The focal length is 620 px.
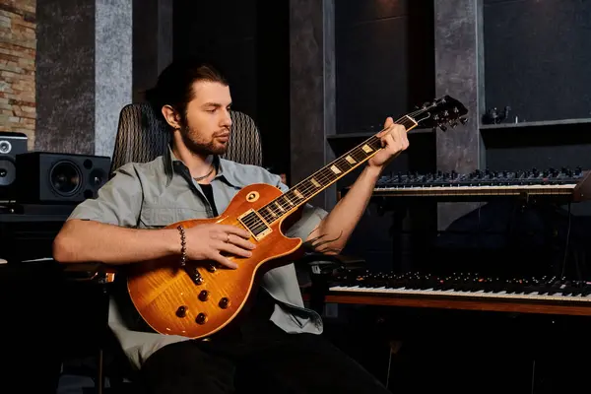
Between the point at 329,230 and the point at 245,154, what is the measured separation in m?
0.52

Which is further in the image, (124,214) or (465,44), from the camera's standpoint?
(465,44)

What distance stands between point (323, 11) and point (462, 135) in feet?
4.53

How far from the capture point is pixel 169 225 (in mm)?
1831

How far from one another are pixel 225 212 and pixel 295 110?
2.79 meters

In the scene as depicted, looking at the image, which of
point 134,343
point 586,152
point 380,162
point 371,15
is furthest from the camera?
point 371,15

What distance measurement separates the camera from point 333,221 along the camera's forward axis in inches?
78.3

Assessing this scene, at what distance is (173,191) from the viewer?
195 centimetres

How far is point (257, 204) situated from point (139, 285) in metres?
0.41

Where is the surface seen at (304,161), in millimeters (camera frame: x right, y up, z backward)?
(68, 260, -4465)

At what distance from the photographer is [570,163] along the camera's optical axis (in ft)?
12.4

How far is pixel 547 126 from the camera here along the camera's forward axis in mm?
3686

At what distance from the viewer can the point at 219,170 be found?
6.82 ft

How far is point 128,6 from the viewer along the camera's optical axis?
500 cm

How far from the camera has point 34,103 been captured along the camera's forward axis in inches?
208

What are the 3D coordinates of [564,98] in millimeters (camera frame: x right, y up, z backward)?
(1684, 613, -3857)

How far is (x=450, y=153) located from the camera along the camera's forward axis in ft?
12.9

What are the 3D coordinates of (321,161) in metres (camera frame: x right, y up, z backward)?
(0.19, 0.26, -4.40)

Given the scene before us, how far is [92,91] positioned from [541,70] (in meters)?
3.20

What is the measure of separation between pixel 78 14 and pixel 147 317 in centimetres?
382

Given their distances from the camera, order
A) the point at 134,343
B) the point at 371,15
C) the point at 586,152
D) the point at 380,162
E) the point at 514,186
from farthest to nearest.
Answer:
the point at 371,15 > the point at 586,152 > the point at 514,186 > the point at 380,162 > the point at 134,343

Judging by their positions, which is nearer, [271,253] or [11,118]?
[271,253]
